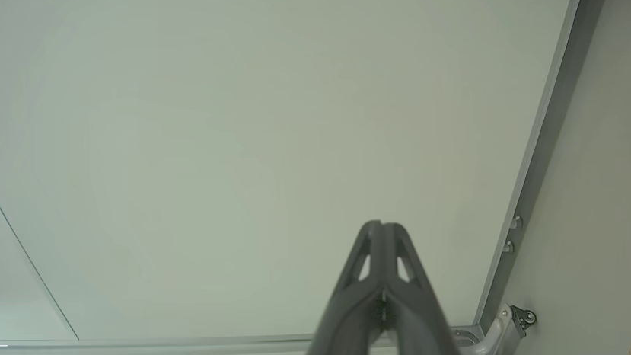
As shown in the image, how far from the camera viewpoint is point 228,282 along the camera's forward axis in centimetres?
100.1

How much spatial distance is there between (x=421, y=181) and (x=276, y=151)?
0.326 metres

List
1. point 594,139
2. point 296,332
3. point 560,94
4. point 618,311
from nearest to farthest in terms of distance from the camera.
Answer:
point 618,311 → point 594,139 → point 560,94 → point 296,332

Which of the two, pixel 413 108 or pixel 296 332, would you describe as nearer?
pixel 413 108

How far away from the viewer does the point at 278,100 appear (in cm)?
75.7

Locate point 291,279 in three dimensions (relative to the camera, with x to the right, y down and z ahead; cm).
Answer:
(-6.2, 27.1, 99.0)

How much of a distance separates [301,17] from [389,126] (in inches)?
10.32

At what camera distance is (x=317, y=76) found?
2.394 feet

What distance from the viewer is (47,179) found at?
86.5 cm

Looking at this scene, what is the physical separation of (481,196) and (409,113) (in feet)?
0.927

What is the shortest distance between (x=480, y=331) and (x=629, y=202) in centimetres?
64.7

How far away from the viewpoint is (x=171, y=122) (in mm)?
789

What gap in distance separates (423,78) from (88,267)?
91.5cm

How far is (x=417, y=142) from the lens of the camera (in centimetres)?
78.1

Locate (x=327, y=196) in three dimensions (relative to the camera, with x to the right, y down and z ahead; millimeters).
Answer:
(30, 43, 857)

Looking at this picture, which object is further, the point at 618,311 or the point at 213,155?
the point at 213,155

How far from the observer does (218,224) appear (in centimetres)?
90.8

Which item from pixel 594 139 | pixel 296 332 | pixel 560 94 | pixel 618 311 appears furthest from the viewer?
pixel 296 332

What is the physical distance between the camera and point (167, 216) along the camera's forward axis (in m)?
0.902

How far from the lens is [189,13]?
0.693 metres

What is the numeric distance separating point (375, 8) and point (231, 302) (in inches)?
31.76

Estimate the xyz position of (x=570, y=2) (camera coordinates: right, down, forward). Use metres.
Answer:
(0.461, -0.321, 0.631)

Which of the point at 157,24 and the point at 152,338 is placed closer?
the point at 157,24
